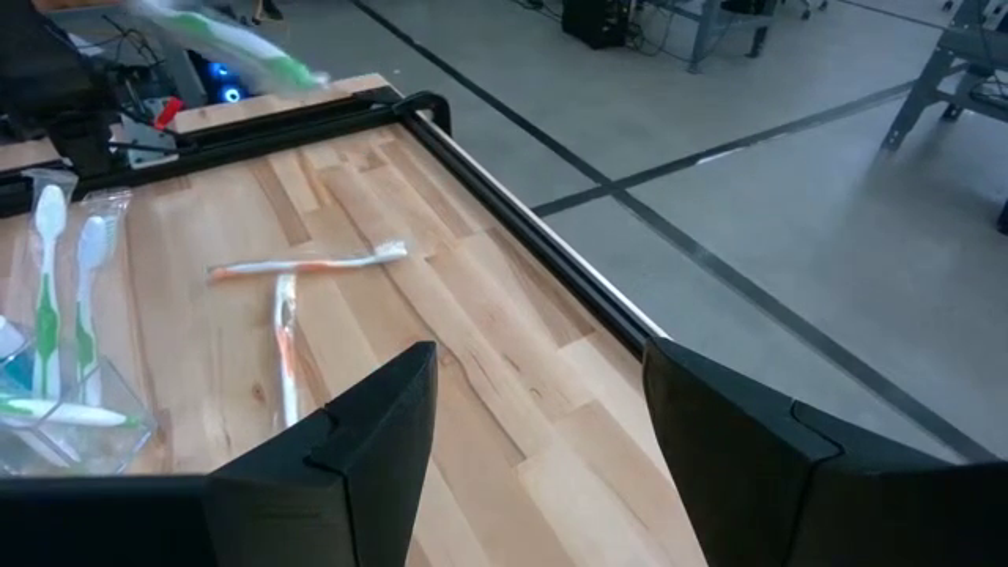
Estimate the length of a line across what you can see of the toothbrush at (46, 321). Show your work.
Actual size ≈ 13.4 cm
Edges: (44, 397), (52, 185)
Size in pixels = √((52 − 44)² + (397 − 185)²) = 212 px
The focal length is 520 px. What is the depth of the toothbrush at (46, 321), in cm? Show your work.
Depth = focal length × actual size / size in pixels = 520 × 13.4 / 212 = 32.9 cm
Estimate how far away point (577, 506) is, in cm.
33.7
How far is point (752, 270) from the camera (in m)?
1.786
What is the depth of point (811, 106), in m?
2.761
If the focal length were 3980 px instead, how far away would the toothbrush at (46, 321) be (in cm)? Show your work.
Depth = focal length × actual size / size in pixels = 3980 × 13.4 / 212 = 251.6 cm
